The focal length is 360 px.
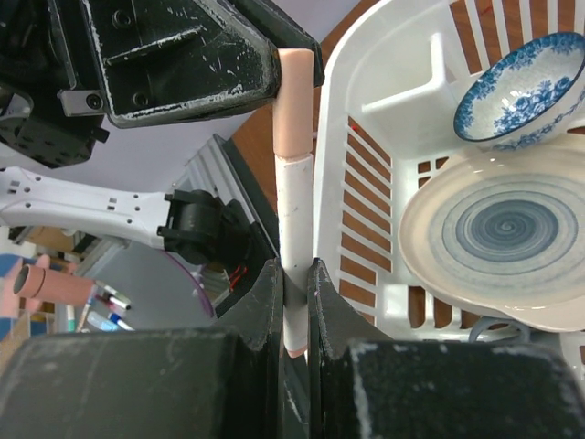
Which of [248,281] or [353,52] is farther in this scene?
[248,281]

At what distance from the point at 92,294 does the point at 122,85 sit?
2.527 ft

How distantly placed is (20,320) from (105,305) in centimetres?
174.2

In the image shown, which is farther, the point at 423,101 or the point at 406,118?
the point at 406,118

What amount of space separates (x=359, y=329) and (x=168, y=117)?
0.100m

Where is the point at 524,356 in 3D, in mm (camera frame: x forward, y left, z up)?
(33, -21, -12)

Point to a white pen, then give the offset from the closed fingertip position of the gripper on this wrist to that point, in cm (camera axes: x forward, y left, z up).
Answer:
(293, 211), offset (-3.0, 0.1, 2.2)

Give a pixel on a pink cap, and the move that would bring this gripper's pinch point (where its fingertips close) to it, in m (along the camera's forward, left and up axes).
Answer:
[293, 100], offset (-0.048, 0.000, 0.053)

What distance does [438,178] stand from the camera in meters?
0.373

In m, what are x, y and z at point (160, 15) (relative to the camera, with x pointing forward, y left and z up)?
(0.123, 0.048, 0.072)

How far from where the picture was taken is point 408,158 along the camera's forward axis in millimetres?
448

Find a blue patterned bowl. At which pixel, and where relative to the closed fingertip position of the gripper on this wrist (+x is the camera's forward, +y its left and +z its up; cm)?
(516, 86), offset (21.1, -22.2, 15.9)

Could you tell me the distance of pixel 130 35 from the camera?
0.441ft

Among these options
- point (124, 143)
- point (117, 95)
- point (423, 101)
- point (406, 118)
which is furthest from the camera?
point (124, 143)

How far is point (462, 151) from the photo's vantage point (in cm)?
37.9

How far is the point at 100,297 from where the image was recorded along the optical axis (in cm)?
75.4

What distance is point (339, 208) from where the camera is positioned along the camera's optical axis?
0.330m

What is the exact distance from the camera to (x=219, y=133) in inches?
29.20

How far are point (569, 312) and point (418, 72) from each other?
0.286m

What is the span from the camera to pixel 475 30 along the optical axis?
367 mm
